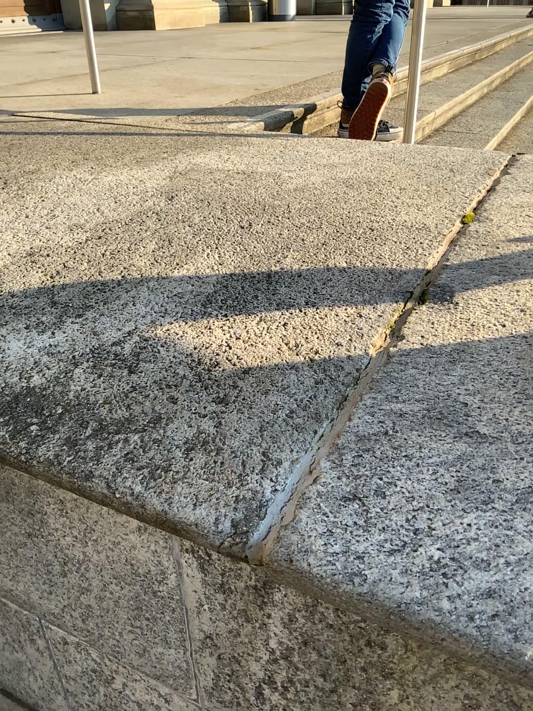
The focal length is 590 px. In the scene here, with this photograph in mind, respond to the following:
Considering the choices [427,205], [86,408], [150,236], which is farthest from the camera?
[427,205]

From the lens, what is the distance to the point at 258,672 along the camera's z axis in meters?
0.77

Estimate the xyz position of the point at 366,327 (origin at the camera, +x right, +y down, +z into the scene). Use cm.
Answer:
(12, -2, 72)

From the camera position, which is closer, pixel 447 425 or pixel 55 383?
pixel 447 425

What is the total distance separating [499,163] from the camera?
1.38 m

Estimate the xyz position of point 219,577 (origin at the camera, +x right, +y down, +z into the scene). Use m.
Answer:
(-0.06, 0.28, 0.71)

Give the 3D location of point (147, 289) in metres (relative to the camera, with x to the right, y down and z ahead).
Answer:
(-0.17, -0.08, 0.83)

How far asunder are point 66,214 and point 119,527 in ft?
2.05

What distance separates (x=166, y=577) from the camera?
771mm

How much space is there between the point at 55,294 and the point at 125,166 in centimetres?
69

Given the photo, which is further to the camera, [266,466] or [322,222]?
[322,222]

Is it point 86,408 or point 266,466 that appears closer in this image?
point 266,466

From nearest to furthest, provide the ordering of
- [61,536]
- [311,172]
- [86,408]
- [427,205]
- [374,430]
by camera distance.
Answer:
[374,430]
[86,408]
[61,536]
[427,205]
[311,172]

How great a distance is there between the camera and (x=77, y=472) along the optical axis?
1.75 feet

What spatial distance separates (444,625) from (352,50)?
230 cm

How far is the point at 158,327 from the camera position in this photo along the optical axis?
2.41 ft

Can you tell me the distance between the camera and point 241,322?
74cm

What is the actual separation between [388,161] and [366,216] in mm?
467

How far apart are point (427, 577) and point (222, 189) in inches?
37.7

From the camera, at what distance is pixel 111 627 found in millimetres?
929

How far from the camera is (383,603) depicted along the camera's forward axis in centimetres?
41

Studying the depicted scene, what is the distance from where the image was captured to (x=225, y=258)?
2.98ft

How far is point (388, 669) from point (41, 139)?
1655mm
